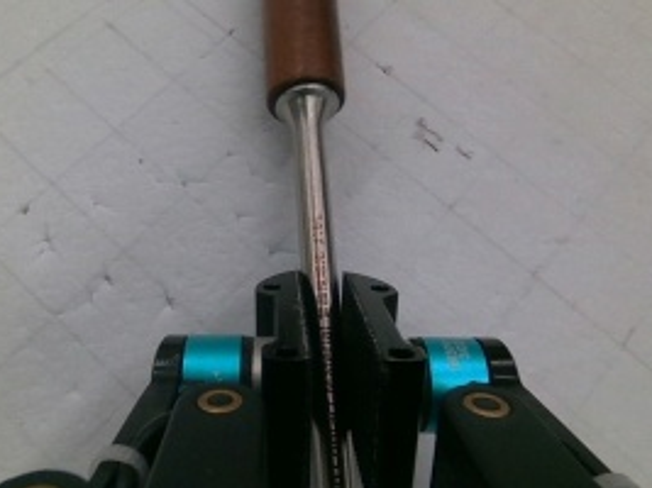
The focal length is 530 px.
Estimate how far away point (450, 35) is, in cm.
13.8
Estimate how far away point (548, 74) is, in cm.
13.6
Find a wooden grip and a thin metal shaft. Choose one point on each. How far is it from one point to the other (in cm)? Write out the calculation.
Wooden grip: pixel (299, 54), depth ≈ 9.5 cm
Thin metal shaft: pixel (308, 103), depth ≈ 9.6 cm
Offset in the image plane ≈ 0.9 cm
Depth offset = 9.6 − 9.5 = 0.1 cm
Straight-line distance = √(offset in the image plane² + depth offset²) = √(0.9² + 0.1²) = 0.9 cm
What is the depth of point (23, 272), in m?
0.113
